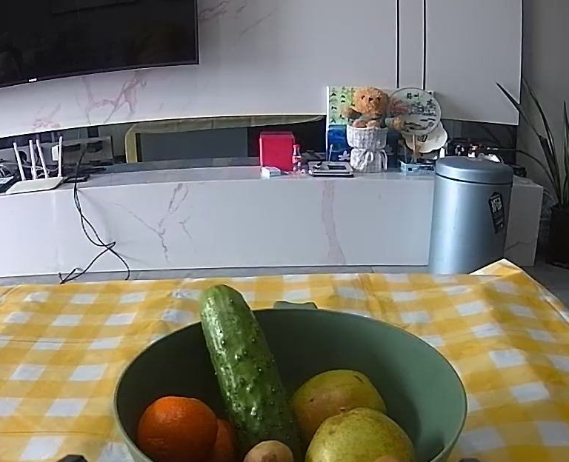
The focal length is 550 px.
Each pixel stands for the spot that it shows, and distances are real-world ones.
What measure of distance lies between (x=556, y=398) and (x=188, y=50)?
67.34 inches

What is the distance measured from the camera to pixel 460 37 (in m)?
1.927

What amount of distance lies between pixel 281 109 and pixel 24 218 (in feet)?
3.225

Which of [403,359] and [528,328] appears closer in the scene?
[403,359]

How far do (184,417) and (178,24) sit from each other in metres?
1.744

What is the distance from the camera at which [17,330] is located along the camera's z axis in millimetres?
534

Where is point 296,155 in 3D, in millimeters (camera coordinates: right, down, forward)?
(42, -260, 1887)

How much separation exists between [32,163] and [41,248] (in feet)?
1.144

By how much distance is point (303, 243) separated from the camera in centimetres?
186.1

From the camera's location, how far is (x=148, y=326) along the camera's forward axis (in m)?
0.539

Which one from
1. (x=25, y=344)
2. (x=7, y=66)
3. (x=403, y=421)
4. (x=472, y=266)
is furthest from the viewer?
(x=7, y=66)

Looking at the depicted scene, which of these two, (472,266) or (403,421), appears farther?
(472,266)

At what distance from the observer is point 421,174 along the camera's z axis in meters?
1.864

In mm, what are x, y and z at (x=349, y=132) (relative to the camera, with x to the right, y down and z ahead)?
(225, -348, 1923)

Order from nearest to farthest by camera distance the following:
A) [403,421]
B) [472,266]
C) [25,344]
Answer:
[403,421] → [25,344] → [472,266]

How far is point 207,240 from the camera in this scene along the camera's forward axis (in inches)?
72.59

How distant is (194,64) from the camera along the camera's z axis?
1.928 m

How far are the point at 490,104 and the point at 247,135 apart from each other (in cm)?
93.1

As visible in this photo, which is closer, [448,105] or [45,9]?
[45,9]

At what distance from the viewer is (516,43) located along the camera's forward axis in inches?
75.98

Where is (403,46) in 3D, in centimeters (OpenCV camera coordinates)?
(43.0, -68.9, 193.2)

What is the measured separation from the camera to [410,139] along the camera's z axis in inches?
76.69

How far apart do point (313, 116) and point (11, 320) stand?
158.8 cm
